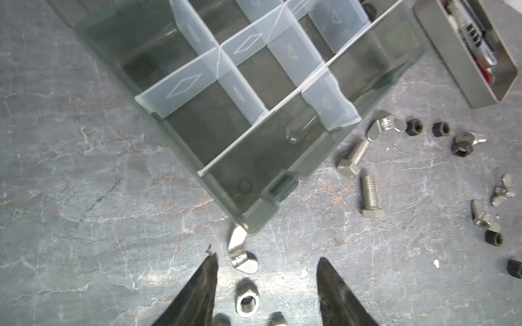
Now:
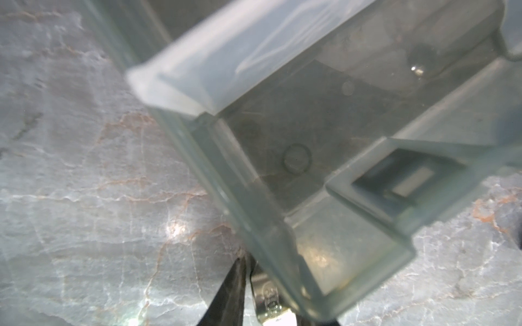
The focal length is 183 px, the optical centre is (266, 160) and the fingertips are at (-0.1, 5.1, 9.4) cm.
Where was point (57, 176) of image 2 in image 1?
[128, 206]
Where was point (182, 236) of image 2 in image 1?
[190, 229]
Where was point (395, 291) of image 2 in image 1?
[303, 245]
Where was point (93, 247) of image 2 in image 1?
[144, 241]
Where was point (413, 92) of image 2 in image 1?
[292, 148]
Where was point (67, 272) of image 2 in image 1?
[129, 257]
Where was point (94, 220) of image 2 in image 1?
[145, 226]
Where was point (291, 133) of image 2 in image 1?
[241, 174]
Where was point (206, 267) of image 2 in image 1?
[203, 244]
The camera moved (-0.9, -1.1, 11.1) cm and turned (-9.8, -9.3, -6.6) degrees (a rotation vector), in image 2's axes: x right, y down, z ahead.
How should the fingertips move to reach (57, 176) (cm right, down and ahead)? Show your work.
Match in image 1: (128, 206)
Lens distortion: small
Without the rotation = (128, 206) rotated by (9.8, 9.3, 6.6) degrees = (170, 158)
Disparity in x = 170 - 57 = 113 px
Pixels from centre = 170 - 266 = -96 px
Depth = (focal length × move right - pixels from centre × move ahead) / disparity = (183 × (-0.9) - (-96) × 11.1) / 113 = (-164.7 - (-1065.6)) / 113 = 900.9 / 113 = 8.0 cm
Right of the camera = (x - centre x) × depth / focal length = (57 - 266) × 8.0 / 183 = -9.1 cm
Down from the camera = (y - centre y) × depth / focal length = (176 - 160) × 8.0 / 183 = 0.7 cm
Offset = (right, down, depth) - fingertips = (-9.1, 0.7, 8.0) - (-0.1, 5.1, 9.4) = (-9.0, -4.4, -1.4) cm
Between the fingers? no
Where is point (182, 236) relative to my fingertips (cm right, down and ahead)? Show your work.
Match in image 1: (190, 229)
Lens distortion: small
Without the rotation = (190, 229) rotated by (9.8, 9.3, 6.6) degrees = (220, 186)
Disparity in y = 186 - 236 = -50 px
Pixels from centre = 186 - 160 = 26 px
Depth = (focal length × move down - pixels from centre × move ahead) / disparity = (183 × (-1.1) - 26 × 11.1) / (-50) = (-201.3 - 288.6) / (-50) = -489.9 / (-50) = 9.8 cm
Right of the camera ≈ -4.5 cm
Down from the camera ≈ 3.8 cm
Offset = (right, down, depth) - fingertips = (-4.5, 3.8, 9.8) - (-0.1, 5.1, 9.4) = (-4.4, -1.3, 0.4) cm
Between the fingers? maybe
